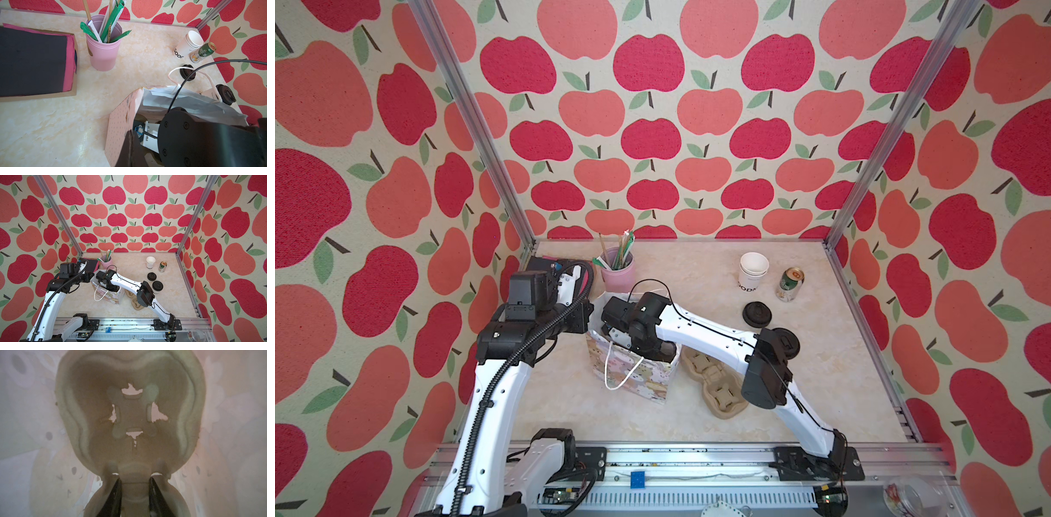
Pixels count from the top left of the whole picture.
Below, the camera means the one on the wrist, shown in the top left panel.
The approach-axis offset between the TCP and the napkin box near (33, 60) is 9.0 inches.
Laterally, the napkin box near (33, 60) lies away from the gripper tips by 11.9 inches left.
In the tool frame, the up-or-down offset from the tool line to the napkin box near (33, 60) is 0.5 inches up.
